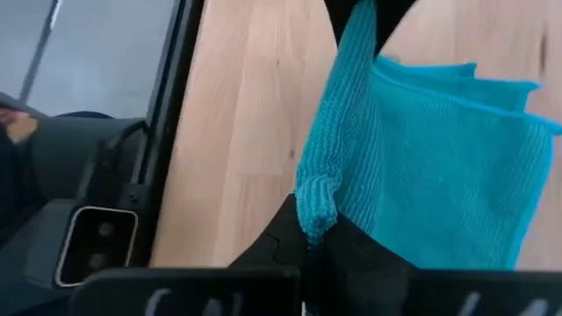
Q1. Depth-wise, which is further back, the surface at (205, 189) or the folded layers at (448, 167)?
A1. surface at (205, 189)

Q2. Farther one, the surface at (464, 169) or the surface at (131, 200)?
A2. surface at (131, 200)

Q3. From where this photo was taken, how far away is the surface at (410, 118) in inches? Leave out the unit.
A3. 6.5

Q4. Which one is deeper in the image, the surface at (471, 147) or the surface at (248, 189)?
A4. surface at (248, 189)

